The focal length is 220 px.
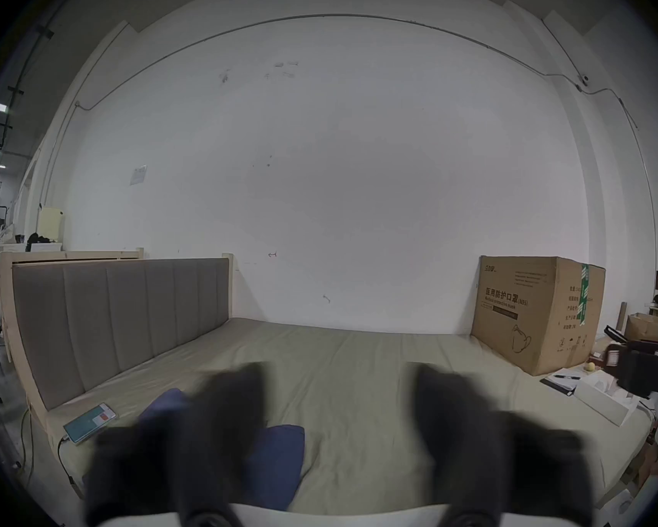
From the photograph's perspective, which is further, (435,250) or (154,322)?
(435,250)

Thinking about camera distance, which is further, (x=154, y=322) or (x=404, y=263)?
(x=404, y=263)

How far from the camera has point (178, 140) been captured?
1285 mm

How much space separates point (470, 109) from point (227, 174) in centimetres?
173.7

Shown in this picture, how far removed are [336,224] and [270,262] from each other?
0.428 m

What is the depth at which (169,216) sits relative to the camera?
1.290 metres

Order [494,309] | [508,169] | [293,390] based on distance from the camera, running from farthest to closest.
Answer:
1. [508,169]
2. [494,309]
3. [293,390]

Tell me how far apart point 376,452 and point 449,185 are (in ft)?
4.348

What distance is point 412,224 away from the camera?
1.155 m

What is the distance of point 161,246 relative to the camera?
129.9 centimetres

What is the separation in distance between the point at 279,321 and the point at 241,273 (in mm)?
363

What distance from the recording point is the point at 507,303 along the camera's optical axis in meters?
0.827

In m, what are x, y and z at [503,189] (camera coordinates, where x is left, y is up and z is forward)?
(-1.131, 0.494, 1.074)

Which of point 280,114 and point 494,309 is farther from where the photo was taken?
point 280,114

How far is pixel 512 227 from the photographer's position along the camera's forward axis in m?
1.074

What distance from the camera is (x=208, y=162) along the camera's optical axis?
49.50 inches

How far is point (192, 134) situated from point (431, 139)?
1690 millimetres

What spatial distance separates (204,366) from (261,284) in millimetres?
659

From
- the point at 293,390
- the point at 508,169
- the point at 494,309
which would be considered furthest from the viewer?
the point at 508,169

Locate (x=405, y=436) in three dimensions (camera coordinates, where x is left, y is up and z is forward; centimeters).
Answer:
(-17.1, -39.7, 37.8)

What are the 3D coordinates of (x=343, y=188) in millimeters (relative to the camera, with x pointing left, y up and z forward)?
(-80, 422, 1186)

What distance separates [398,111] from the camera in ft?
3.752

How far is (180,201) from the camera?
1280 millimetres
